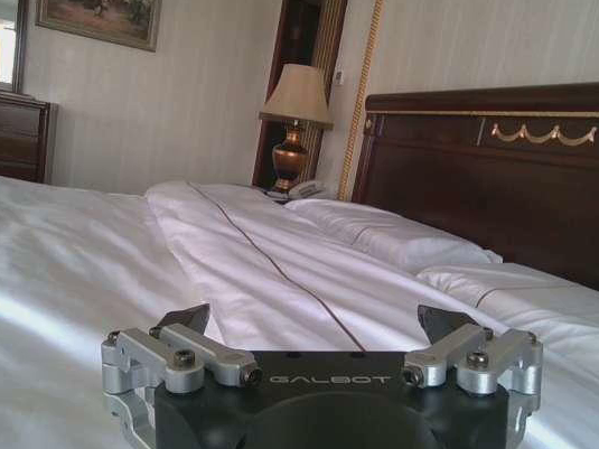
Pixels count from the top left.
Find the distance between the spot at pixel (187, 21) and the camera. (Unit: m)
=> Around 3.321 m.
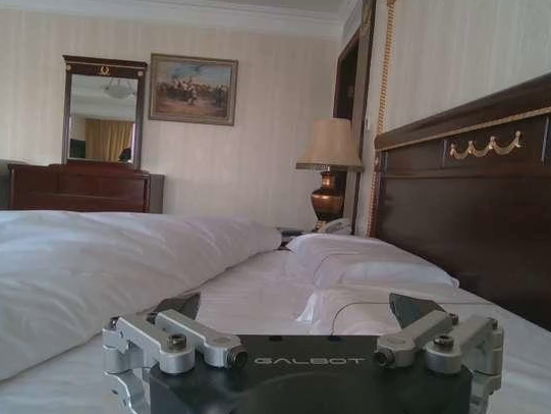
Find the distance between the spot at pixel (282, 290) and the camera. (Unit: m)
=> Around 1.244 m.
